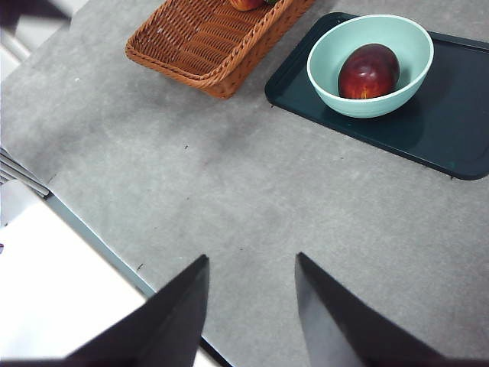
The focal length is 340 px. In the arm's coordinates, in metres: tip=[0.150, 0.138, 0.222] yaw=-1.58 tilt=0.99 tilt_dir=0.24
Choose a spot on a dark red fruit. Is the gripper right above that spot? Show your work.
Dark red fruit: pixel (369, 74)
Spot straight below the gripper: (335, 346)
Gap right in the image: about 0.071 m
Gap up in the image: about 0.233 m
Image right, in the arm's axes = (cos(yaw), sin(yaw)) = (cos(-1.58), sin(-1.58)) = (-0.009, -1.000)
Image up, in the arm's axes = (-sin(yaw), cos(yaw)) = (1.000, -0.009)
Move = gap right * image right + gap up * image up = 0.071 * (-0.009, -1.000) + 0.233 * (1.000, -0.009) = (0.232, -0.073) m
New position = tip + move = (0.150, 0.138) + (0.232, -0.073) = (0.382, 0.065) m
Distance to move = sqrt(0.232^2 + (-0.073)^2) = 0.243 m
Lined up (within 0.02 m)? 0.243 >= 0.02, so no
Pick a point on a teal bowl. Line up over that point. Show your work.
Teal bowl: pixel (396, 32)
Spot straight below the gripper: (335, 346)
Gap right in the image: about 0.107 m
Gap up in the image: about 0.294 m
Image right, in the arm's axes = (cos(yaw), sin(yaw)) = (cos(-1.58), sin(-1.58)) = (-0.009, -1.000)
Image up, in the arm's axes = (-sin(yaw), cos(yaw)) = (1.000, -0.009)
Move = gap right * image right + gap up * image up = 0.107 * (-0.009, -1.000) + 0.294 * (1.000, -0.009) = (0.293, -0.110) m
New position = tip + move = (0.150, 0.138) + (0.293, -0.110) = (0.443, 0.028) m
Distance to move = sqrt(0.293^2 + (-0.110)^2) = 0.313 m
Lined up already (within 0.02 m)? 0.313 >= 0.02, so no
